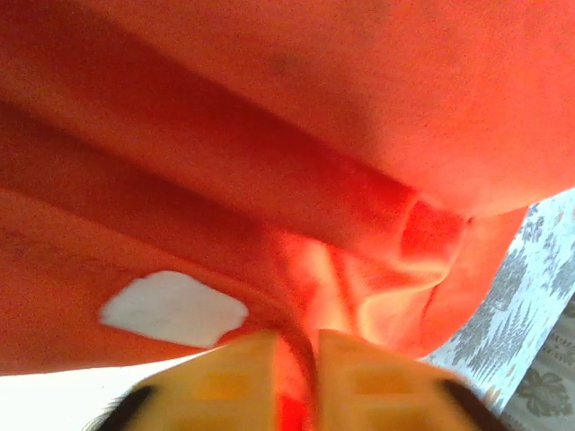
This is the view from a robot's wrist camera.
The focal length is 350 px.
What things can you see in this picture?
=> There is a red-orange cloth with a white patch, blurry yellowish gripper fingers, and grey-and-white patterned surfaces at the right.
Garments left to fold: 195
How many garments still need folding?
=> There are 195 garments left to fold.
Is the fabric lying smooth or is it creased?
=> Creased and bunched up
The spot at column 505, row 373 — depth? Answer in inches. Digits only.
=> 16.0
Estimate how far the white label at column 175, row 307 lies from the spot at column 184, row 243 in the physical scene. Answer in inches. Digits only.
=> 0.8
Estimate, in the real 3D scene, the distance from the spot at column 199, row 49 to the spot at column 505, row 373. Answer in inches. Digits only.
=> 19.0
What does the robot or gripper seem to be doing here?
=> Handling or folding cloth
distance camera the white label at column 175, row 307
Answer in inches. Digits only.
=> 3.8
